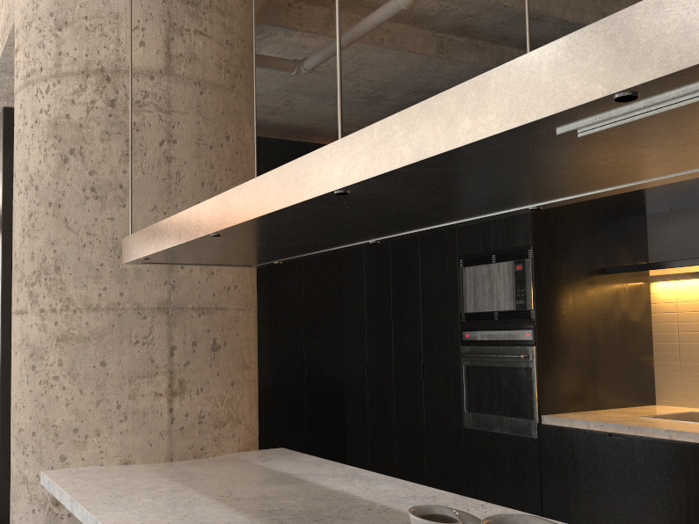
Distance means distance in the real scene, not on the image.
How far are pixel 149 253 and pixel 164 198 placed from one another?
0.69 meters

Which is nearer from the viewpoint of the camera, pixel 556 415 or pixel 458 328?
pixel 556 415

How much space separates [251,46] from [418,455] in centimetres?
312

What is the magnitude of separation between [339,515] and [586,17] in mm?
3885

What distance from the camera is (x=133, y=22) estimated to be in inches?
123

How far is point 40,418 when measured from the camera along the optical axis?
3.04 meters

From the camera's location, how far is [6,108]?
5.23 m

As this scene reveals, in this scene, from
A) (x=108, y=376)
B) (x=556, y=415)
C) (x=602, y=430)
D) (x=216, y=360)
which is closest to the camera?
(x=108, y=376)

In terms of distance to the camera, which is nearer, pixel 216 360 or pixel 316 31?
pixel 216 360

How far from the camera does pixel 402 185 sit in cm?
142

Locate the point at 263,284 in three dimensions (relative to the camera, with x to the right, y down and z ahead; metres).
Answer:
(-0.68, 0.18, 6.09)

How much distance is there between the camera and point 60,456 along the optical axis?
9.79ft

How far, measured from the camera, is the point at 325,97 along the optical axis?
5.69 meters

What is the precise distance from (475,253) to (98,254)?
2.67m

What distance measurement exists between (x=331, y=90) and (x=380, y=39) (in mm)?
885

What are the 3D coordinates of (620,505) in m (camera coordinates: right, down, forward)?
(1.37, 1.24, 3.97)

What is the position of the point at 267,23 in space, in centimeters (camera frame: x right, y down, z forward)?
(-45, -132, 434)

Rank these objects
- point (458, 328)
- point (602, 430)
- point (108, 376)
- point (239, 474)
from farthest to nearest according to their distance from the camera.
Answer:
point (458, 328) → point (602, 430) → point (108, 376) → point (239, 474)

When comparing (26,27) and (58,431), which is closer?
(58,431)

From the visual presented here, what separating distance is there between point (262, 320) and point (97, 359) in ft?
10.1

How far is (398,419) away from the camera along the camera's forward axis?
568 centimetres

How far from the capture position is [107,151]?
307cm

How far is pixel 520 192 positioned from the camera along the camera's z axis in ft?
4.99
